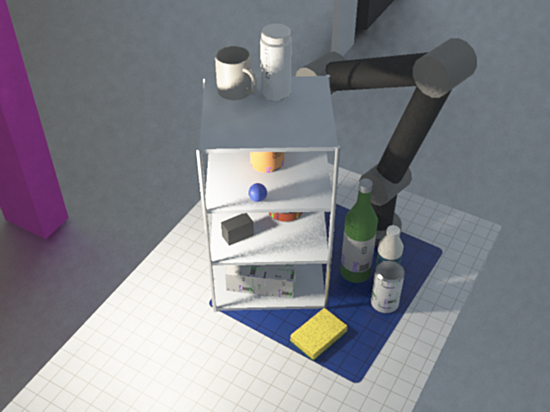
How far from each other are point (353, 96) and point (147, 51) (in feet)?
4.135

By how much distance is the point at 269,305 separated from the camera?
5.589ft

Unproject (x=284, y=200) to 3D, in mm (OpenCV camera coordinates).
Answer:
(21, -12, 1492)

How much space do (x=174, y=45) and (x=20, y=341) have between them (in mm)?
2144

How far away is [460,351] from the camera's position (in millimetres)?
2659

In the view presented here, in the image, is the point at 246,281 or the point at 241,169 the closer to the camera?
the point at 241,169

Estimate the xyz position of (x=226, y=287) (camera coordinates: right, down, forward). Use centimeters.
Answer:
(-11.8, 19.8, 172.6)

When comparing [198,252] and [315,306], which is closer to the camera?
[315,306]

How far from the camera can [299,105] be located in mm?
1458

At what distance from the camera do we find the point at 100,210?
3.204 meters

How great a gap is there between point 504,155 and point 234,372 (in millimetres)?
2331

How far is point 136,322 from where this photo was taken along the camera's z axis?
1.683 metres

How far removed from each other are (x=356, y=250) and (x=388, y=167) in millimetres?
210

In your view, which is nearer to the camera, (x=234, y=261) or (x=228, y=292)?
(x=234, y=261)

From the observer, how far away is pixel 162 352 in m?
1.622

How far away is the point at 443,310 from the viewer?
5.598ft

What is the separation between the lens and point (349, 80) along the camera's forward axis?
1587mm
